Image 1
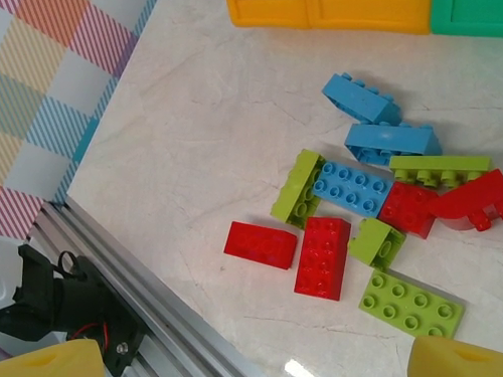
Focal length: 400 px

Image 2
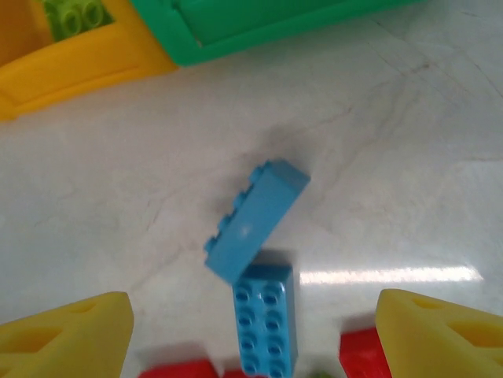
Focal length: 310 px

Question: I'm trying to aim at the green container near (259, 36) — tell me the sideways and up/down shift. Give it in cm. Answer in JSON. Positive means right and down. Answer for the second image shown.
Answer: {"right_cm": 0.3, "down_cm": -7.3}

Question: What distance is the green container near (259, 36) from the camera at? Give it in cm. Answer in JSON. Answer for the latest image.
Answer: {"answer_cm": 12.4}

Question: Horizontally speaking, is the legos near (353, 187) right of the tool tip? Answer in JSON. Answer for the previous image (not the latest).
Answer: {"answer": true}

